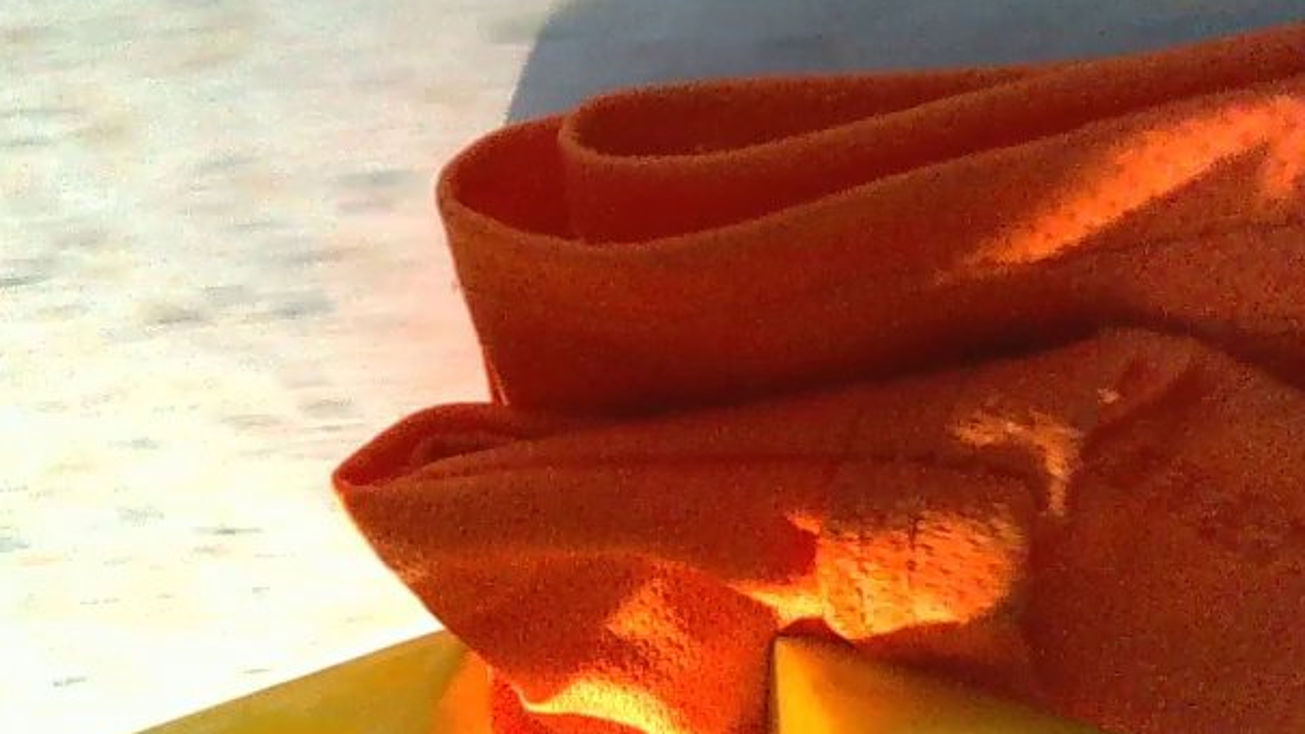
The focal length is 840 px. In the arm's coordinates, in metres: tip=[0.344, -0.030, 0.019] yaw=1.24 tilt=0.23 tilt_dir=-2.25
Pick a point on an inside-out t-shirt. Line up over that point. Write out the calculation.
Inside-out t-shirt: at (896, 393)
Where the gripper would land: (626, 678)
Offset right in the image ≈ 0.023 m
Offset up in the image ≈ 0.041 m
Image right, in the arm's axes = (cos(yaw), sin(yaw)) = (cos(1.24), sin(1.24)) = (0.325, 0.946)
Image up, in the arm's axes = (-sin(yaw), cos(yaw)) = (-0.946, 0.325)
Move = offset right * image right + offset up * image up = 0.023 * (0.325, 0.946) + 0.041 * (-0.946, 0.325) = (-0.031, 0.035) m
Target = tip + move = (0.344, -0.030) + (-0.031, 0.035) = (0.313, 0.005) m
Distance to move = sqrt((-0.031)^2 + 0.035^2) = 0.047 m
Already lined up (within 0.02 m)? 0.047 >= 0.02, so no
